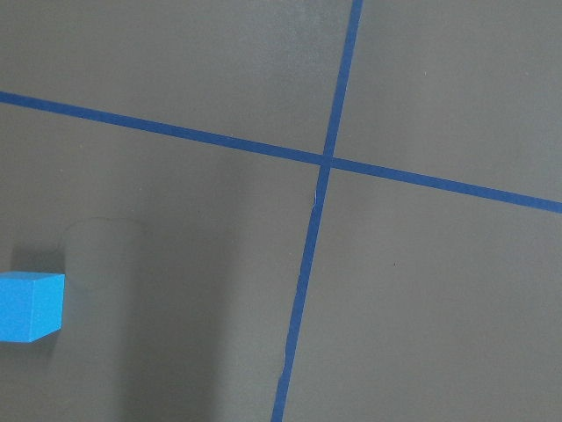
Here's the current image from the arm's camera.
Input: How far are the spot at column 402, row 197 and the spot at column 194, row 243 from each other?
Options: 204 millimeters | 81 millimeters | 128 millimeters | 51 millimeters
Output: 204 millimeters
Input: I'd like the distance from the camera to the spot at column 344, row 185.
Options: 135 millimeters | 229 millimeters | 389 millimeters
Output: 389 millimeters
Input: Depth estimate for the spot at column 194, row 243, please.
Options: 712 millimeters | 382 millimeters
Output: 382 millimeters
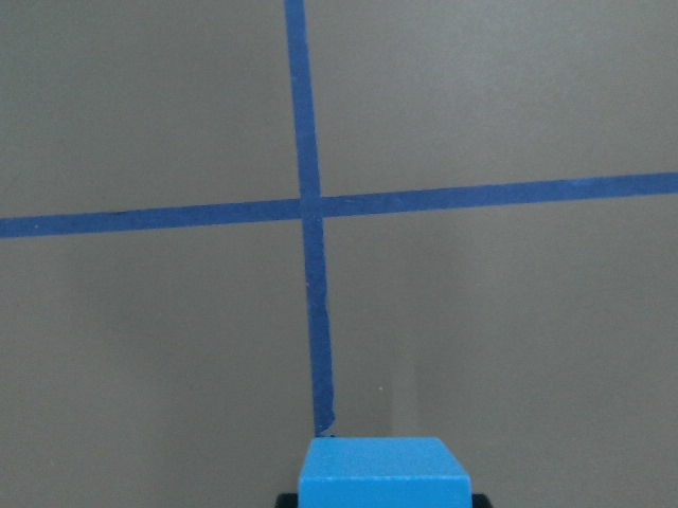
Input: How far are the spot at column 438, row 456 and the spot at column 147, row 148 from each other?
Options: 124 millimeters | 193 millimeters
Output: 193 millimeters
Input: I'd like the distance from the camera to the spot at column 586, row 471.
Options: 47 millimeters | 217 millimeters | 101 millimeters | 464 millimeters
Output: 217 millimeters
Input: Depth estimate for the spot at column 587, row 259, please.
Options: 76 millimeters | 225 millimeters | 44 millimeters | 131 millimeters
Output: 225 millimeters
